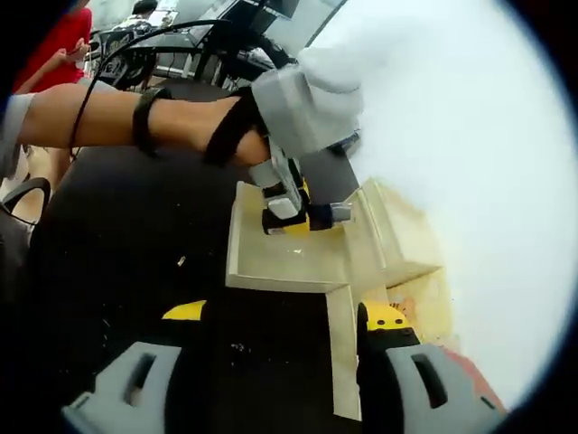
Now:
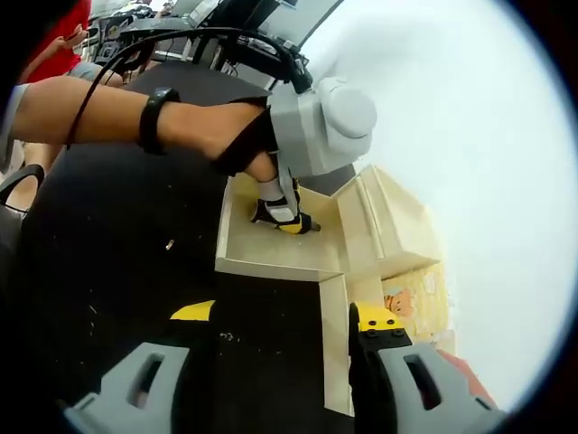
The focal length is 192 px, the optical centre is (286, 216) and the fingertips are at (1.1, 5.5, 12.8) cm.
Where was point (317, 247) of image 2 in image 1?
[322, 259]
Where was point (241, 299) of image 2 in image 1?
[251, 312]
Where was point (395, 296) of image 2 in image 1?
[400, 303]
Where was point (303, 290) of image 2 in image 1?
[311, 302]
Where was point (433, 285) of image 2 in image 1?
[436, 291]
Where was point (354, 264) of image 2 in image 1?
[358, 274]
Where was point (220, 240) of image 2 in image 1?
[230, 255]
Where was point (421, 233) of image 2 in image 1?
[422, 240]
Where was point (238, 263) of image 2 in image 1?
[248, 278]
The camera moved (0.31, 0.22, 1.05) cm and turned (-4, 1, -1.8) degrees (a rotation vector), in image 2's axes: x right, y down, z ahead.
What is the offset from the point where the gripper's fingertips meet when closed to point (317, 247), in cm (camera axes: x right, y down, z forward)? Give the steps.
Same point in image 1: (322, 259)
Lens distortion: small
With the camera's turn undone = (322, 259) rotated by (4, -1, 1.8) degrees = (317, 246)
Parallax in y = 246 - 247 = -1 px, too small to triangulate
Depth by eye: about 30.7 cm
Right of the camera = (x - centre x) * depth / focal length = (317 - 286) * 30.7 / 192 = 5.0 cm
Down from the camera = (y - centre y) * depth / focal length = (247 - 216) * 30.7 / 192 = 5.0 cm
From the fingertips = (right, down, depth) - fingertips = (5.0, 5.0, 30.7) - (1.1, 5.5, 12.8) = (3.9, -0.5, 17.9) cm
Would closing now pinch that exact spot? no
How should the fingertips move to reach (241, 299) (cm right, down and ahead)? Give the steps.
Same point in image 1: (251, 312)
Lens distortion: small
With the camera's turn undone = (251, 312) rotated by (4, -1, 1.8) degrees = (246, 295)
Parallax in x = 246 - 241 = 5 px, too small to triangulate
Depth by eye: about 20.9 cm
Right of the camera: about -5.3 cm
Down from the camera: about 9.9 cm
From the fingertips = (right, down, depth) - fingertips = (-5.3, 9.9, 20.9) - (1.1, 5.5, 12.8) = (-6.4, 4.4, 8.1) cm
Would closing now pinch that exact spot? no
